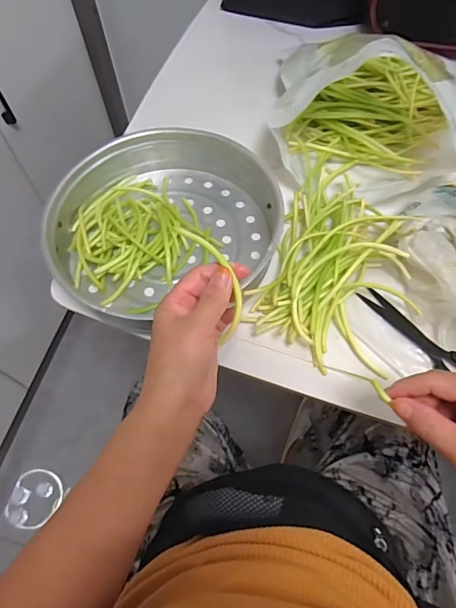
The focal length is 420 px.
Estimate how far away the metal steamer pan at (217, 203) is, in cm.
50.0
